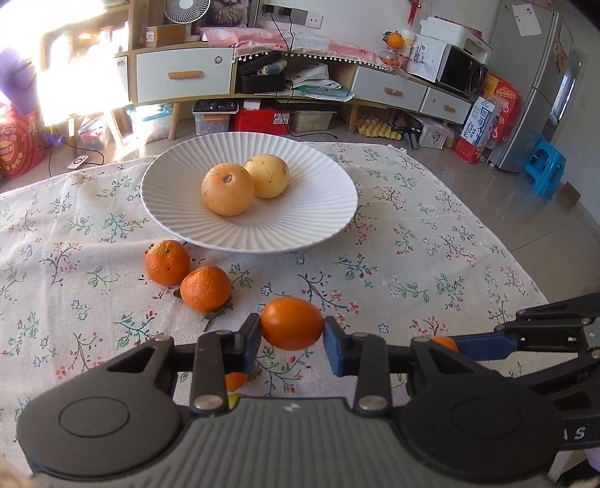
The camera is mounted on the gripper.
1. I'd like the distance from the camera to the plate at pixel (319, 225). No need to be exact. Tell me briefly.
Along the camera's viewing axis, the plate at pixel (319, 225) is 10in out.
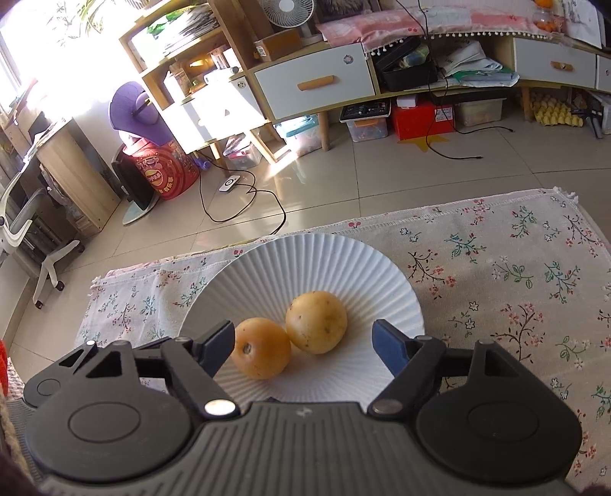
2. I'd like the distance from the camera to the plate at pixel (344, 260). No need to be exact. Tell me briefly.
Along the camera's viewing axis, the plate at pixel (344, 260) is 10in out.
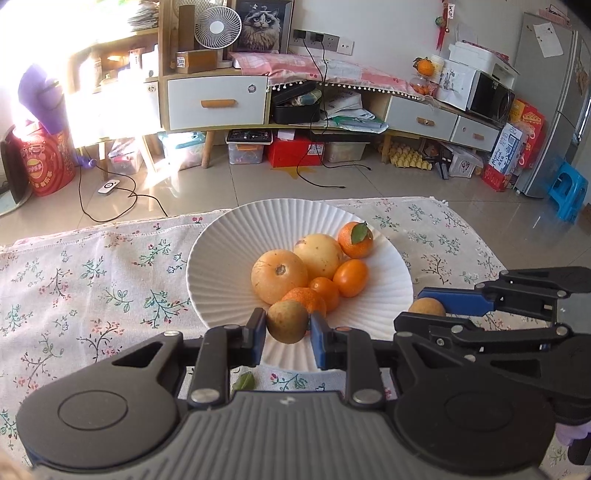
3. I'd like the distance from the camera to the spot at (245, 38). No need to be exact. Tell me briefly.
Along the camera's viewing axis, the spot at (245, 38) is 35in out.
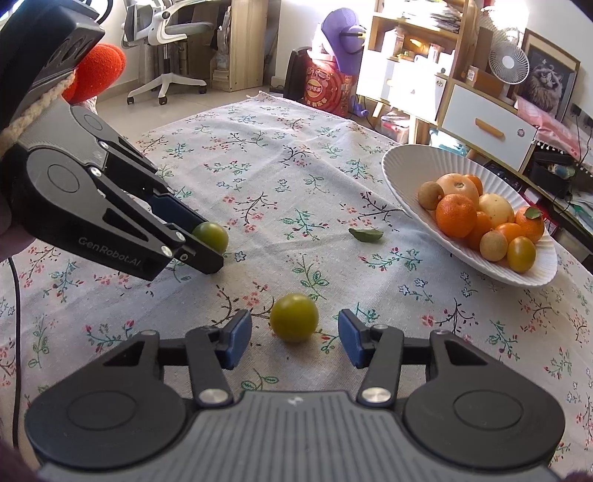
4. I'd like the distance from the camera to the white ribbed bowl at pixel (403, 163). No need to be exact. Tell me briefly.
Along the camera's viewing axis, the white ribbed bowl at pixel (403, 163) is 10in out.
